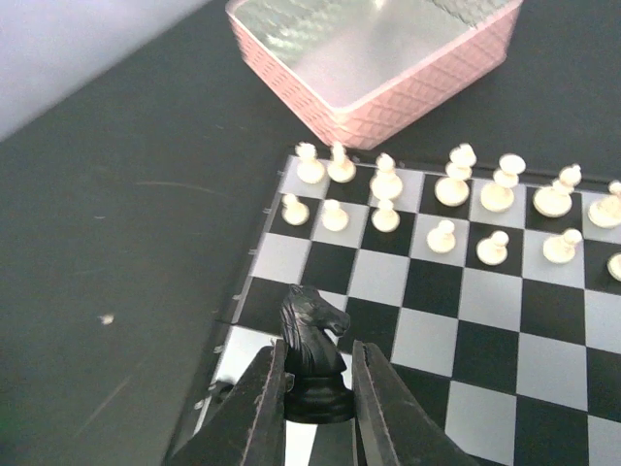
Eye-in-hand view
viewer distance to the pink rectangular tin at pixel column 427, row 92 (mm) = 278
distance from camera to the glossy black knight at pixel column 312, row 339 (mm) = 88
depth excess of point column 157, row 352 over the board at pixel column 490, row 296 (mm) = 35
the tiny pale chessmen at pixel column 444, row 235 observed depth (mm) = 218
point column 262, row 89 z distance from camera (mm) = 344
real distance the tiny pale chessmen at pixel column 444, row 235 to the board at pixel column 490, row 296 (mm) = 42
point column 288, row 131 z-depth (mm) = 315
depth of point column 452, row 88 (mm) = 295
